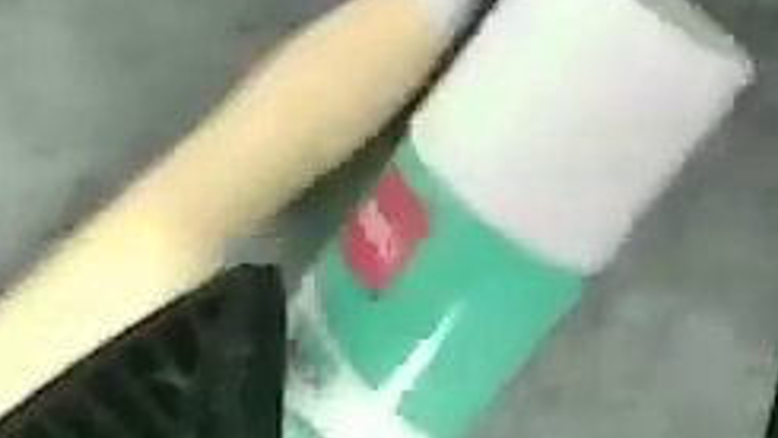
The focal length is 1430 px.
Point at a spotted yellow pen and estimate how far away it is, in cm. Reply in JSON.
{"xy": [160, 230], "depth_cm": 14.0}
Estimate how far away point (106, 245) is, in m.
0.142
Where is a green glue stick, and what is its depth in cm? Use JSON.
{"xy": [458, 230], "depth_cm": 12.3}
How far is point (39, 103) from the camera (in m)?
0.143
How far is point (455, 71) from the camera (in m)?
0.127
